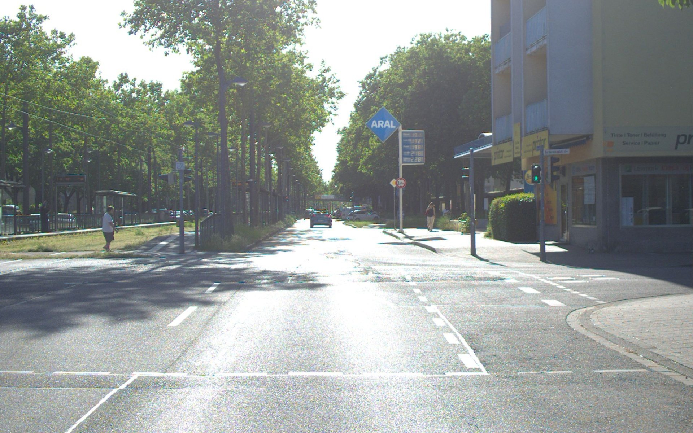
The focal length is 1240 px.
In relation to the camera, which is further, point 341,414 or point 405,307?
point 405,307

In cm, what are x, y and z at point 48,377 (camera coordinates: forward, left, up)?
(1078, 257, -144)

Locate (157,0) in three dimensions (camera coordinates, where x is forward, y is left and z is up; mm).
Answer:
(47537, 7190, 8095)

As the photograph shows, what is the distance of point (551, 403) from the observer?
956 centimetres

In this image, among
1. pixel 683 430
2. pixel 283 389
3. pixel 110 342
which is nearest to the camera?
pixel 683 430

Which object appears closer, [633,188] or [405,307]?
[405,307]

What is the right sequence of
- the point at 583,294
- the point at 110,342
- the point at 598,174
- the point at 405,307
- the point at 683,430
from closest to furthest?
1. the point at 683,430
2. the point at 110,342
3. the point at 405,307
4. the point at 583,294
5. the point at 598,174

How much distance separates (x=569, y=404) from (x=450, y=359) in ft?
8.86

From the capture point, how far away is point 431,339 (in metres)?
14.2

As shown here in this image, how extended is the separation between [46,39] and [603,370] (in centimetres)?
5495

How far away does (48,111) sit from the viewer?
73.1 meters

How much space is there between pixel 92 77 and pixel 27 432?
221ft

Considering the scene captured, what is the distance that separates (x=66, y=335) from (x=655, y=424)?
7859 millimetres

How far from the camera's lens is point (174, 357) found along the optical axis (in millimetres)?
12443

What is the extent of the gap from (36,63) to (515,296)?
46.3 meters

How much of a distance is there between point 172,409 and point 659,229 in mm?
32870

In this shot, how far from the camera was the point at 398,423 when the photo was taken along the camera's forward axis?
864 centimetres

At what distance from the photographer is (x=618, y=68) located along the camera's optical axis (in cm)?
3883

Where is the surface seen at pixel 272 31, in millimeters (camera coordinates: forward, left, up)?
(47503, 2763, 6883)

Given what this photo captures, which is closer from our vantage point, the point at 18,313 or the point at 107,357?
the point at 107,357

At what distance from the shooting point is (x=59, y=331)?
1465 centimetres

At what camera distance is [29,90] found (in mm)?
61902

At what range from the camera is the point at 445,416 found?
9.01 m
